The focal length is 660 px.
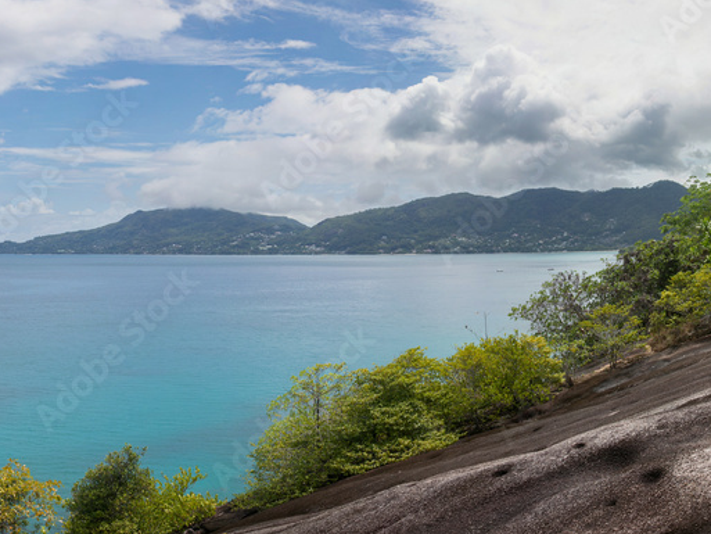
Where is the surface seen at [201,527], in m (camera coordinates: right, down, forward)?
(-4.74, 8.20, 21.28)

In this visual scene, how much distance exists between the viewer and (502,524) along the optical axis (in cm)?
863

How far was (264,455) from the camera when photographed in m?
22.9

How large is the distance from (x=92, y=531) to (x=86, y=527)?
0.28m

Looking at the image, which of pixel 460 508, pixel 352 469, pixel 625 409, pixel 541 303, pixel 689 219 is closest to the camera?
pixel 460 508

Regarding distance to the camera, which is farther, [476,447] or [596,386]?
[596,386]

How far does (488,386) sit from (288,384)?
41404mm

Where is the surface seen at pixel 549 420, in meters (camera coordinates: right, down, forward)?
(5.09, 4.01, 16.68)

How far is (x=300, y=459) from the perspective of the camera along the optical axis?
22.5m

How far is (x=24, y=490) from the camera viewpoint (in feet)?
70.7

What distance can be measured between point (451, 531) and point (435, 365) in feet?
52.8

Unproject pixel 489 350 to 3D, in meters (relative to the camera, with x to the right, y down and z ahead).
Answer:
(5.02, 3.07, 23.84)

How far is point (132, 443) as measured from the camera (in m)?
47.8

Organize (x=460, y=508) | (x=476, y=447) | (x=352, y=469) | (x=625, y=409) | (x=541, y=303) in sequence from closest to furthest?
(x=460, y=508) < (x=625, y=409) < (x=476, y=447) < (x=352, y=469) < (x=541, y=303)

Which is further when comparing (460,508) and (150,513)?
(150,513)

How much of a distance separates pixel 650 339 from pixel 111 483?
2368 centimetres

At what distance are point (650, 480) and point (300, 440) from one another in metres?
16.1

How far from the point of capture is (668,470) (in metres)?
7.97

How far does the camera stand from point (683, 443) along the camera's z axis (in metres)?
8.81

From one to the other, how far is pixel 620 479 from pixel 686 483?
976mm

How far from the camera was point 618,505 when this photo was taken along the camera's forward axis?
306 inches

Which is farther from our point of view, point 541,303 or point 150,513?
point 541,303

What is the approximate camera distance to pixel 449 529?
912 centimetres
